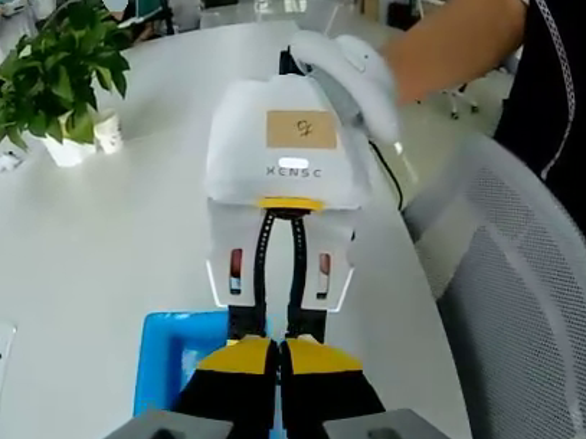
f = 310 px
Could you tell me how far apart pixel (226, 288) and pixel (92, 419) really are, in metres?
0.259

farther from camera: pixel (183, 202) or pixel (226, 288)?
pixel (183, 202)

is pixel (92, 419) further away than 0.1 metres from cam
Yes

